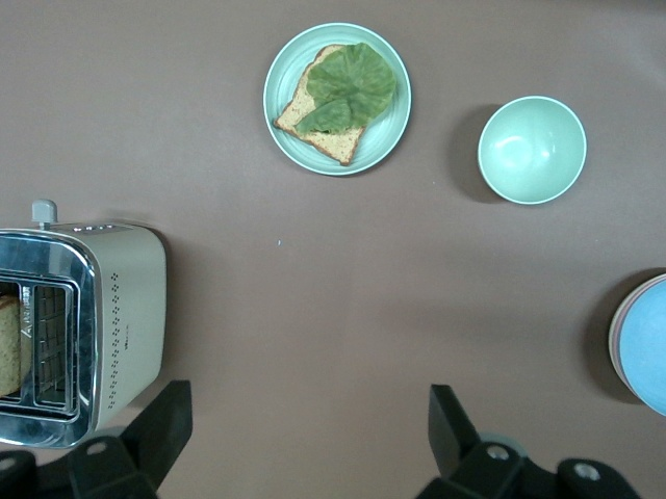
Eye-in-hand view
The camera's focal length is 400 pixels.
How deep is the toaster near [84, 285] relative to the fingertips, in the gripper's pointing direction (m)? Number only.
0.266
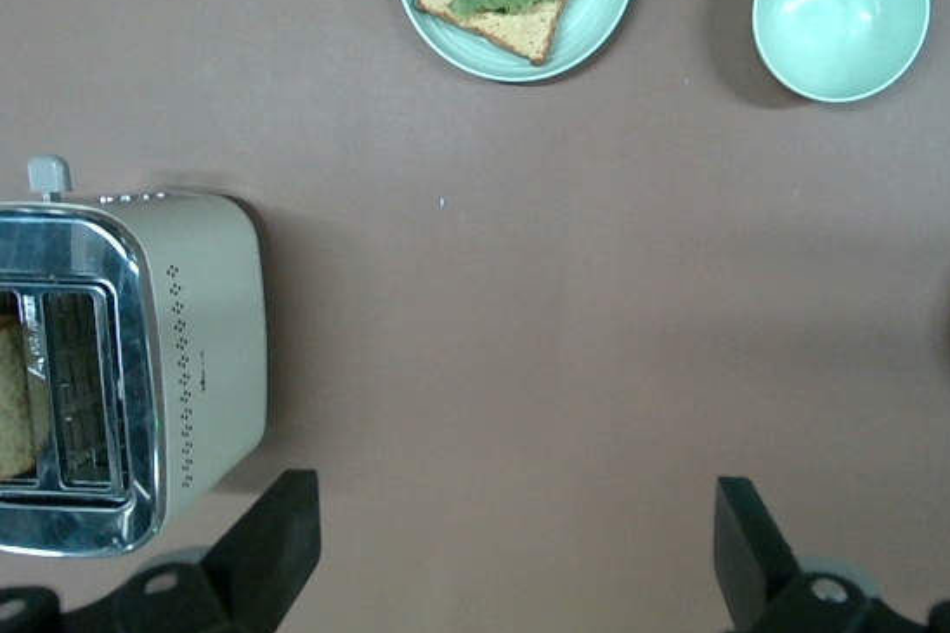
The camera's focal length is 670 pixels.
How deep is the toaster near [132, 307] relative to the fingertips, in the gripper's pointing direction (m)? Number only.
0.279
